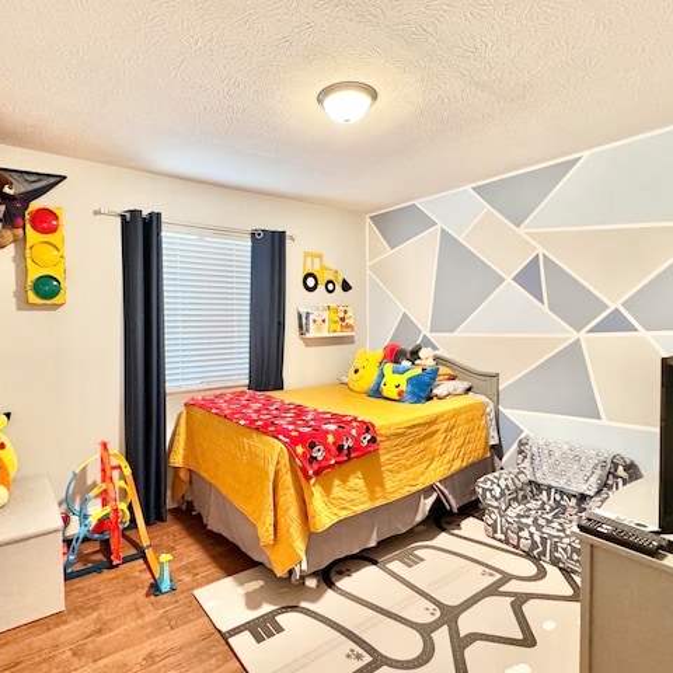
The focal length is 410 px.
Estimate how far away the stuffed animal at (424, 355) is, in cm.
342.5
